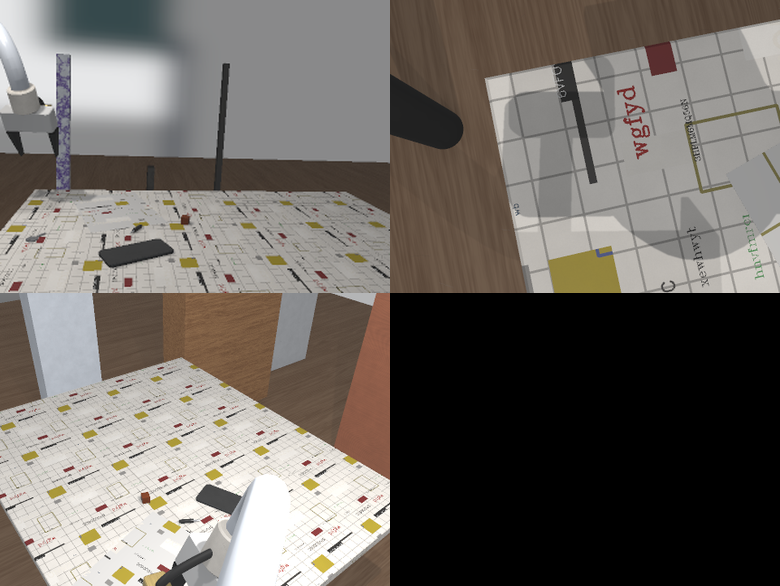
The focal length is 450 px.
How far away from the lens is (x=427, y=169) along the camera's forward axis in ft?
3.37

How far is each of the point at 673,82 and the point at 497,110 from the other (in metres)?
0.11

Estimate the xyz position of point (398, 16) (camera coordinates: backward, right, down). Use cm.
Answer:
(-106.2, -43.0, -29.9)

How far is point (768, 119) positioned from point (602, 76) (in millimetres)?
104

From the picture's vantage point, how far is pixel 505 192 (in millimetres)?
1020

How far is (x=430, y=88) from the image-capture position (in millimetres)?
1045

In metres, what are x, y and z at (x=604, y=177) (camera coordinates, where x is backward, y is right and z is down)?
(-0.265, 0.012, 0.018)

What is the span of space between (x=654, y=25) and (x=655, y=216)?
86.9 cm

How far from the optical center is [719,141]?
267 millimetres

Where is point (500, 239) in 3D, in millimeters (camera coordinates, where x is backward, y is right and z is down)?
(-1009, -186, 207)

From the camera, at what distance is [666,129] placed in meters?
0.27

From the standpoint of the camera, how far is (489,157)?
102.8cm

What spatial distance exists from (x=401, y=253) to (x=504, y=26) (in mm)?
558

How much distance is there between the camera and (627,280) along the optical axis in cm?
25.9

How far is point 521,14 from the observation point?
1062mm

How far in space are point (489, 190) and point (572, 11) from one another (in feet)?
1.50

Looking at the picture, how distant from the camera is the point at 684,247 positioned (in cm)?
26.1

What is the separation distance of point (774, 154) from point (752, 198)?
31 millimetres
